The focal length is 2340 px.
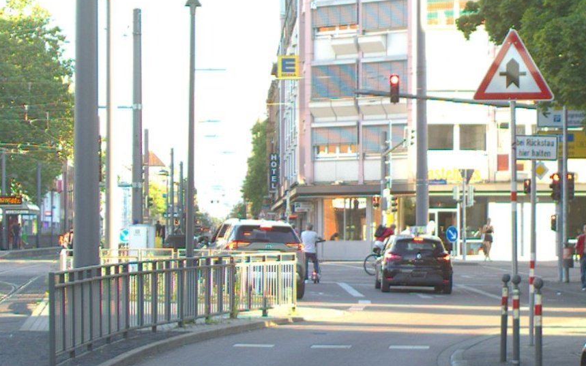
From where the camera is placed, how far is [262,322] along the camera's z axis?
33.6 metres

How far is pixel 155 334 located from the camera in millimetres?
29843

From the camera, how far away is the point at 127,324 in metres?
27.5

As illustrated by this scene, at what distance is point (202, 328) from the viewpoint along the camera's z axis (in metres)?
31.6

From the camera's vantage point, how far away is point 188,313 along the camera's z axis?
3133 cm

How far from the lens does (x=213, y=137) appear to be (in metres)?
33.3
